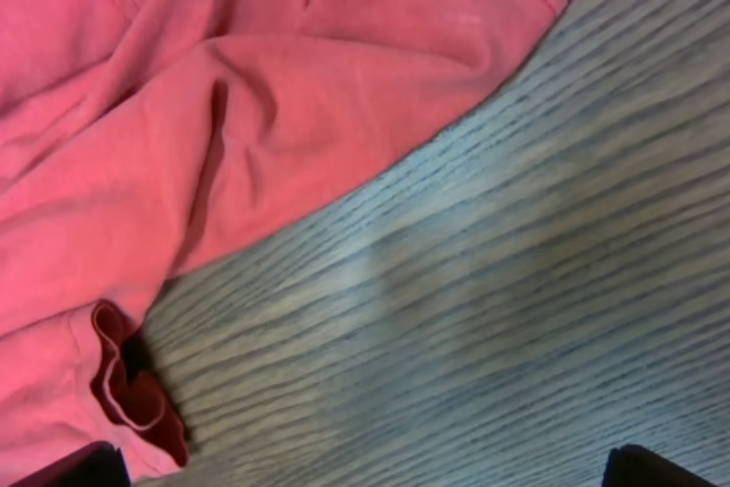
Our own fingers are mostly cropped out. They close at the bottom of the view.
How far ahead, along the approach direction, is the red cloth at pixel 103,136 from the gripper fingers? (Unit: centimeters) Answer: 15
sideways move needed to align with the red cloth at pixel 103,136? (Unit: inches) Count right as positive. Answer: -4
